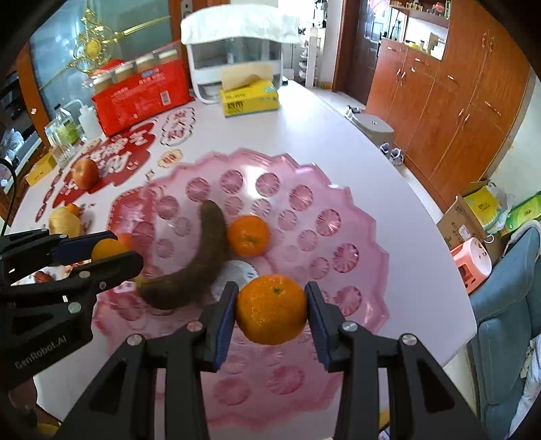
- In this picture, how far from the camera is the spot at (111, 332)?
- 172 mm.
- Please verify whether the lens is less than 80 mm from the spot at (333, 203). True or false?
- False.
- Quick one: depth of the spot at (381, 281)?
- 149 mm.
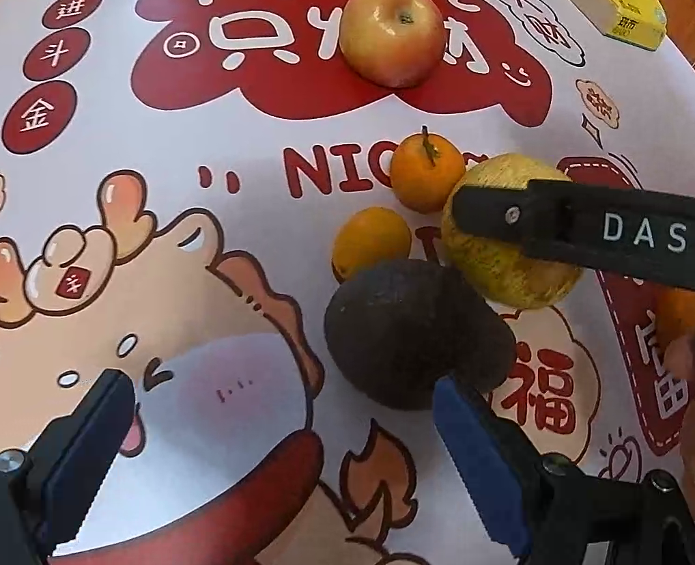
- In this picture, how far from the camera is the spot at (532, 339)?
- 201 mm.
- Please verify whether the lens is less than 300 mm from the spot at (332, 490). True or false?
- True.
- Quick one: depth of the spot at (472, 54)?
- 282 mm.
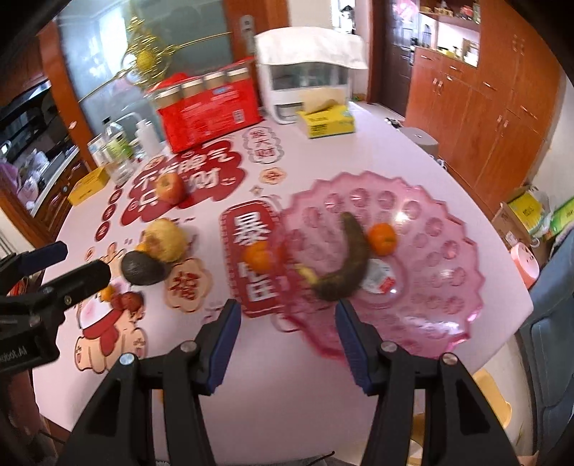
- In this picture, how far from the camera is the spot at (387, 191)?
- 302 mm.
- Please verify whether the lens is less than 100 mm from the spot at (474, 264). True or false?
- False.
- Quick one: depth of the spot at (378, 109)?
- 2394 mm.
